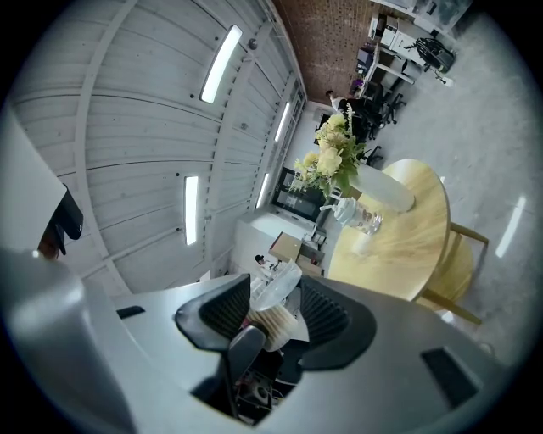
### nearer the camera? the surface at x=379, y=146 or the surface at x=368, y=225
Going with the surface at x=368, y=225.

### What depth would a depth sensor at the camera report for the surface at x=339, y=247? Roughly is fine.
Somewhere near 2 ft.

### Say how far the surface at x=201, y=175 is from the surface at x=294, y=114. Roughly is fine.
Looks like 14 ft.

### which one is more distant the surface at x=201, y=175 or the surface at x=294, y=114
the surface at x=294, y=114

### Of the surface at x=264, y=311 and the surface at x=256, y=97, which sits deeper in the scene?
Farther: the surface at x=256, y=97

